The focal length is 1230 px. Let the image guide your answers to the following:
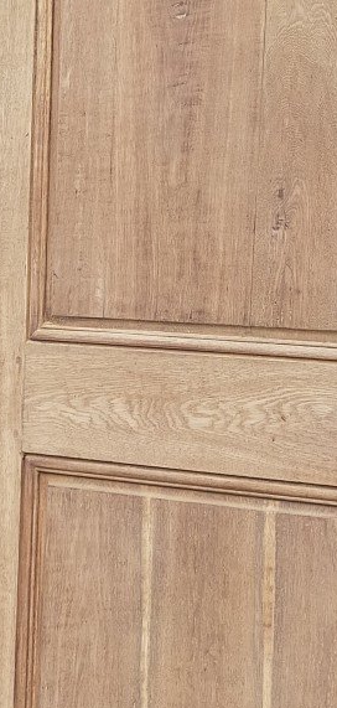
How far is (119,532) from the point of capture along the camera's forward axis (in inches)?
92.3

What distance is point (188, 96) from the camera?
2.27 metres

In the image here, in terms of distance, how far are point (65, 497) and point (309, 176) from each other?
0.78 meters

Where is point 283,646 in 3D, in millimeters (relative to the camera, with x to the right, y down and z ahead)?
(205, 524, 2185)

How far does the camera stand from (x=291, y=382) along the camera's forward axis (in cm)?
218

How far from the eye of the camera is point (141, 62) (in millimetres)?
2313

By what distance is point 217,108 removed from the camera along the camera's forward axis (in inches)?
88.3

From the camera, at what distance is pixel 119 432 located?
234 cm

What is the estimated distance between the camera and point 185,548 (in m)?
2.28

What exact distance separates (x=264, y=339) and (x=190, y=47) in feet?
1.81

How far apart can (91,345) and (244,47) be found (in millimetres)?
625

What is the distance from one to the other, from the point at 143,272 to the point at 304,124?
41cm

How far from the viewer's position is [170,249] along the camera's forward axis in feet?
7.53

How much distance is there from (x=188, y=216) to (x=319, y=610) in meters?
0.75

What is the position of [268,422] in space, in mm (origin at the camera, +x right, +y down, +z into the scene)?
(179, 122, 2194)

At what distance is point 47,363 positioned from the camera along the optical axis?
242cm

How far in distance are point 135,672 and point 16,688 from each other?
27 centimetres

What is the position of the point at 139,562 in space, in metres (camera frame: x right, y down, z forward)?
(-0.05, 0.39, 2.32)
